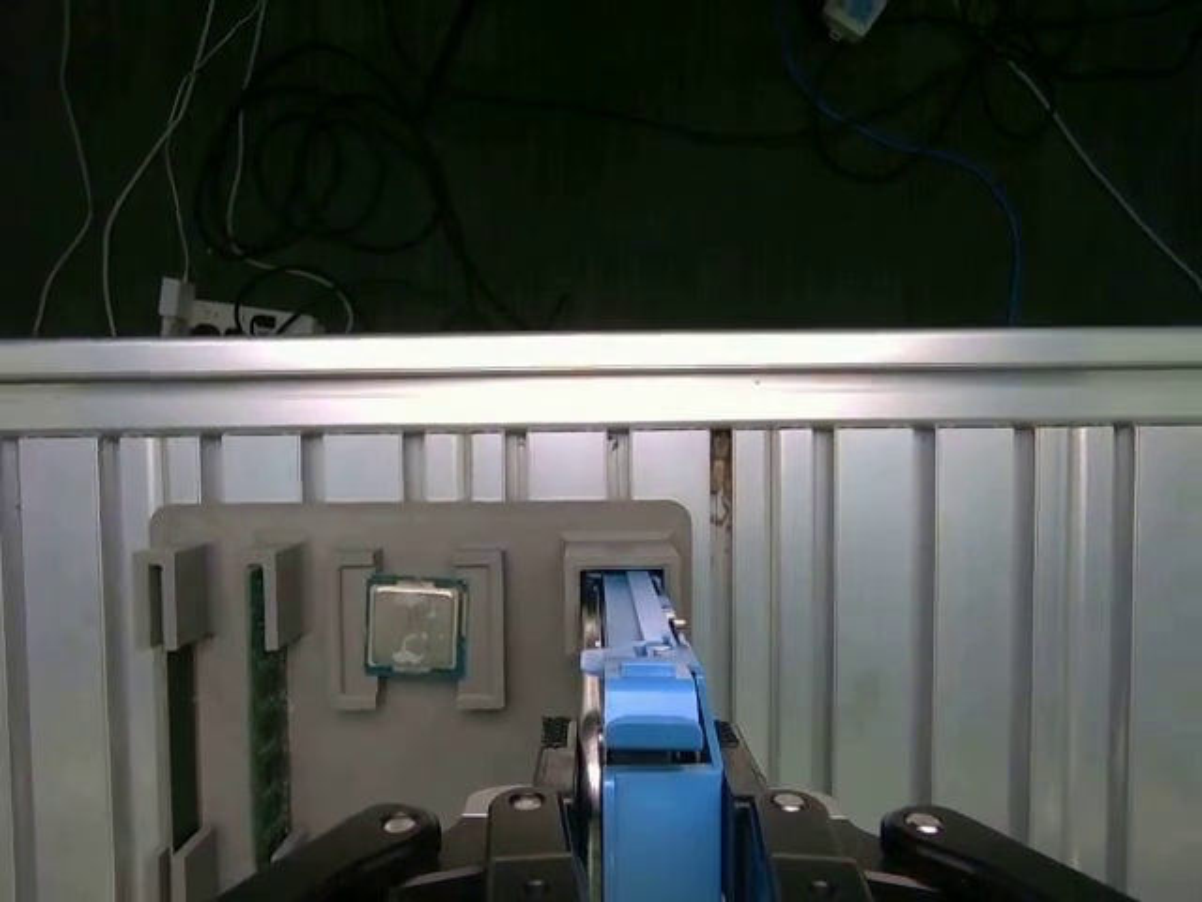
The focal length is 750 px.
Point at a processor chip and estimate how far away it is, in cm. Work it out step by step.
Position in the image: (412, 626)
Opposite edges: (365, 624), (462, 628)
Size in the image = √((462 − 365)² + (628 − 624)²) = 97 px
Real size ≈ 3.6 cm
Depth = focal length × real size / size in the image = 750 × 3.6 / 97 = 27.8 cm
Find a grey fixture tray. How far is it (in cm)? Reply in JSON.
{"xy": [508, 534], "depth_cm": 28.3}
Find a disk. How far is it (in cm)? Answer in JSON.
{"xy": [648, 763], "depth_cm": 12.9}
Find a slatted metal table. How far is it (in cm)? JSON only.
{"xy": [941, 564], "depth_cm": 29.4}
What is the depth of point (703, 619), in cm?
29.3
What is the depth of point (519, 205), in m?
1.114
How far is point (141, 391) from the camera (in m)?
0.288
